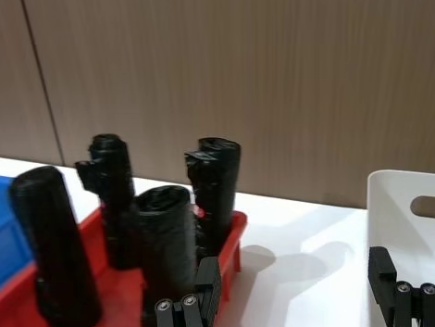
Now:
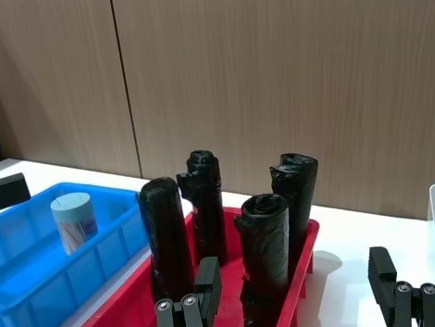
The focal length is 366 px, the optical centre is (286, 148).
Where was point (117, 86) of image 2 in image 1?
[26, 59]
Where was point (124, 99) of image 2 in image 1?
[36, 75]
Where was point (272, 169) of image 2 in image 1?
[187, 155]
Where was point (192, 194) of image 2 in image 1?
[95, 184]
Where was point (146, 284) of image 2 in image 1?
[29, 295]
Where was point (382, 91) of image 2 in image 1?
[323, 69]
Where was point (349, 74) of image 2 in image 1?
[287, 50]
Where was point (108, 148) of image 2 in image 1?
[22, 131]
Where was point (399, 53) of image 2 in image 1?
[340, 27]
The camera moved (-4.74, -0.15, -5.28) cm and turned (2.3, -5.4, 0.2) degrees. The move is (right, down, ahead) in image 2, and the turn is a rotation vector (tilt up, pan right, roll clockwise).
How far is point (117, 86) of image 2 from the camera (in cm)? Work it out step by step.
In image 1: (26, 59)
Lens distortion: small
Corrected for the turn = (26, 59) rotated by (-2.3, 5.4, -0.2) degrees = (76, 80)
Shift in x = 76 − 117 = -41 px
Pixels from centre = 76 − 286 = -210 px
Depth = (focal length × move right − pixels from centre × move ahead) ÷ shift = (366 × (-4.74) − (-210) × (-5.28)) ÷ (-41) = (-1734.84 − 1108.8) ÷ (-41) = -2843.64 ÷ (-41) = 69.4 cm
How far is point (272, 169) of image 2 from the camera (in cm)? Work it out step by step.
In image 1: (187, 155)
Lens distortion: small
Corrected for the turn = (187, 155) rotated by (-2.3, 5.4, -0.2) degrees = (223, 170)
Shift in x = 223 − 272 = -49 px
Pixels from centre = 223 − 286 = -63 px
Depth = (focal length × move right − pixels from centre × move ahead) ÷ shift = (366 × (-4.74) − (-63) × (-5.28)) ÷ (-49) = (-1734.84 − 332.64) ÷ (-49) = -2067.48 ÷ (-49) = 42.2 cm
